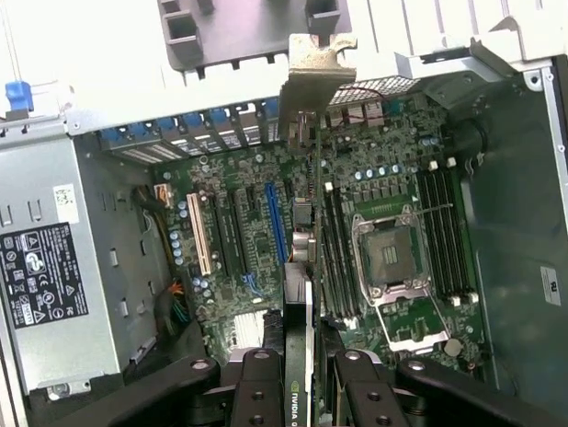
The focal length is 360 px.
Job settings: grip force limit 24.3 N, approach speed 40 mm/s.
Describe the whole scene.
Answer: An open desktop computer case is seen from above, with a green circuit board inside and a metal power supply box on the left. A black gripper reaches in from the bottom and holds an expansion card with a metal bracket over the board. The processor socket and memory slots are visible to the right of the card.
How far does the camera sit from the motherboard at (393, 174)?
Answer: 39.5 centimeters
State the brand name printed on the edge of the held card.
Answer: NVIDIA
Which one is farther, camera-wise: the spot at (189, 251) or the spot at (263, 121)?
Answer: the spot at (189, 251)
From where the camera sits, does the spot at (208, 118) lie nearer than the CPU socket at (388, 257)?
Answer: yep
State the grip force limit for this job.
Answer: The grip force limit is 24.3 N.
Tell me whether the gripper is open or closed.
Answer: The gripper is closed on a card held between its fingers.
